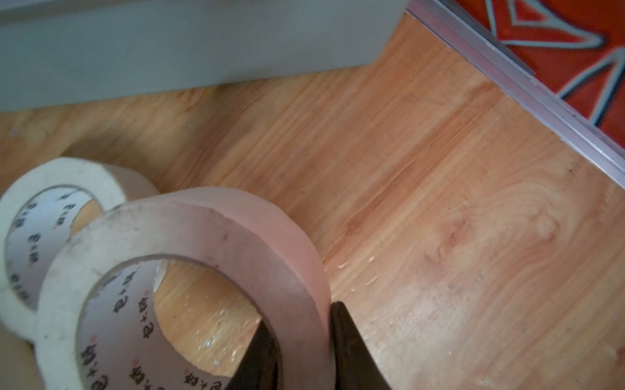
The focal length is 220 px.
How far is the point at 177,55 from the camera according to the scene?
13.2 centimetres

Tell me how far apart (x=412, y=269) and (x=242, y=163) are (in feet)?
0.50

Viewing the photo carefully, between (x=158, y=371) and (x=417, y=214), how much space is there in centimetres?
17.5

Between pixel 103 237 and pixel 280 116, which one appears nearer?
pixel 103 237

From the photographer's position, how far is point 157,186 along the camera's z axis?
18.5 centimetres

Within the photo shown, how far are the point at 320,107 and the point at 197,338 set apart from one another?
196mm

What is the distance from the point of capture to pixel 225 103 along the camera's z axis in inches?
7.34

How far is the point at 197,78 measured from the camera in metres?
0.16

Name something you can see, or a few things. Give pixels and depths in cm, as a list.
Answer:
- metal frame rail [506,71]: 21.7 cm

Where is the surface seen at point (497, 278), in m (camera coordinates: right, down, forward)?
(0.137, 0.059, 0.156)

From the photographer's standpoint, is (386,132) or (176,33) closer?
(176,33)

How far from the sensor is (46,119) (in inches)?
7.94

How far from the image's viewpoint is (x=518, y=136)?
6.51 inches

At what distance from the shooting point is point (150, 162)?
188 mm

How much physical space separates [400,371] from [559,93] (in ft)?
0.93

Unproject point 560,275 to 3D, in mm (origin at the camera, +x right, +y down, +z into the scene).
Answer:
(178, 55, 153)

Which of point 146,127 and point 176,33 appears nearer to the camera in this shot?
point 176,33

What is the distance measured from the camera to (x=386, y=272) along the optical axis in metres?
0.16
